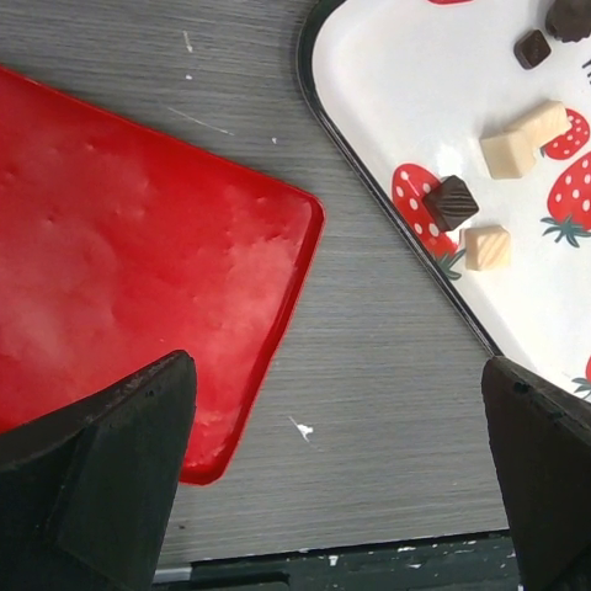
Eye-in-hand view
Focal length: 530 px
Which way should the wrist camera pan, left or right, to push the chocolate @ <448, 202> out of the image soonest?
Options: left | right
left
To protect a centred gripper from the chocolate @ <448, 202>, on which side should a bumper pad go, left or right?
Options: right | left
right
